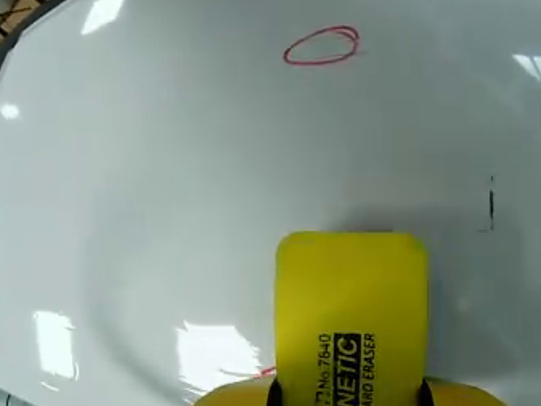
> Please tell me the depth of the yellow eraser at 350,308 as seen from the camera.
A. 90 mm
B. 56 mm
A
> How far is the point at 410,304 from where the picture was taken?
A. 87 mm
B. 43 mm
A
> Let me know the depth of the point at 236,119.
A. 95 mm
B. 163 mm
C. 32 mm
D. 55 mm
B
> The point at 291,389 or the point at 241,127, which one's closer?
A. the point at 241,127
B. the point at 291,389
B
